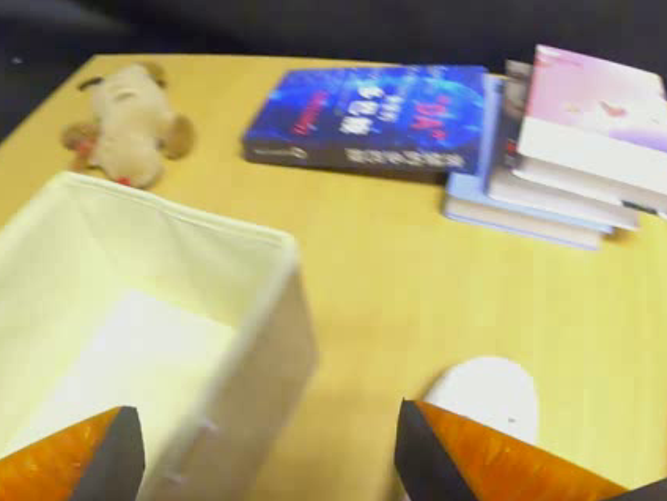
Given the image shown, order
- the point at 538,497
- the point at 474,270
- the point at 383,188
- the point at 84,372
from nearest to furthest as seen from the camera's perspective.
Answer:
the point at 538,497, the point at 84,372, the point at 474,270, the point at 383,188

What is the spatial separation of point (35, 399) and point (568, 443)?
0.42m

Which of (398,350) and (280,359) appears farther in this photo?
(398,350)

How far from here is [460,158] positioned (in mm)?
475

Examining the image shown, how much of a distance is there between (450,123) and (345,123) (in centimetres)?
11.0

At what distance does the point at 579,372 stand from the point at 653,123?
292 millimetres

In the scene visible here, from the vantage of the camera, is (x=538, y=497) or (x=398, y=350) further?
(x=398, y=350)

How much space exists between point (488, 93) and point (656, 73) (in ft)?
1.35

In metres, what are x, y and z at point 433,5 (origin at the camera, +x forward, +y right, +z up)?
(0.685, 0.161, 0.414)

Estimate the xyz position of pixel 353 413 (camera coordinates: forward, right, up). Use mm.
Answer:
(374, 17, -141)

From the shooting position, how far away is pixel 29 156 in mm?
663

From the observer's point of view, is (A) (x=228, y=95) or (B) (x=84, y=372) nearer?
(B) (x=84, y=372)

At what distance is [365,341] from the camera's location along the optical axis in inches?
16.51

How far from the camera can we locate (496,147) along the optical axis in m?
0.48

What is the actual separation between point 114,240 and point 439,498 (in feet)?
1.07

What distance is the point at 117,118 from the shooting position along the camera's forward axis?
1.821 ft

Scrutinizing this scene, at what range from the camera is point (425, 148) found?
18.88 inches

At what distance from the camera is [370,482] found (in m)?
0.33

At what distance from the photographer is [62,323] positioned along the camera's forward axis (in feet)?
1.22

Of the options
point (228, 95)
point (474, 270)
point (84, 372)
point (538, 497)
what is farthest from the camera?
point (228, 95)

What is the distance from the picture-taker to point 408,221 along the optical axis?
1.662 feet

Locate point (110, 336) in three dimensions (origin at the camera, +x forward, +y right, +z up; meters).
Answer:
(0.419, -0.193, -0.090)

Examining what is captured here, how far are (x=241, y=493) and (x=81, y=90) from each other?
0.80 m
